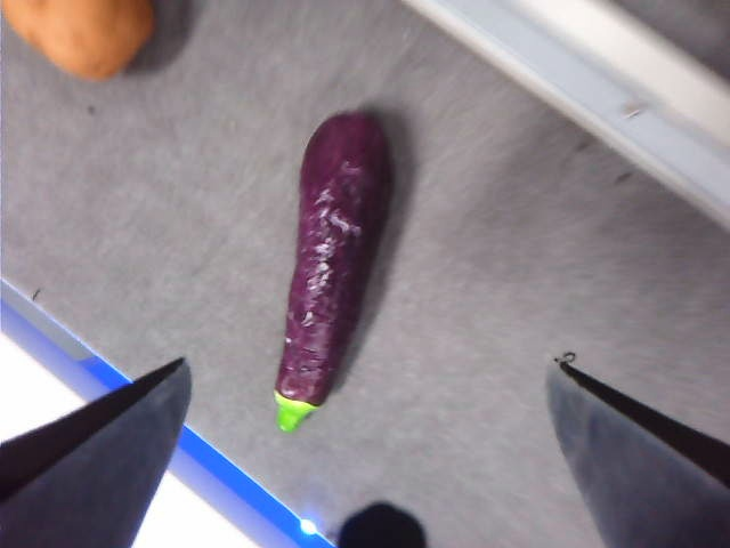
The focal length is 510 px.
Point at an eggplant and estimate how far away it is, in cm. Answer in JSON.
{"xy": [346, 179], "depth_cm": 23.8}
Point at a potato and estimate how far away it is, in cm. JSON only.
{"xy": [89, 37], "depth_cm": 23.1}
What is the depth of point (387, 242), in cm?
27.2
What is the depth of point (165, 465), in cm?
10.8
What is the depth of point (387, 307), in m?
0.276
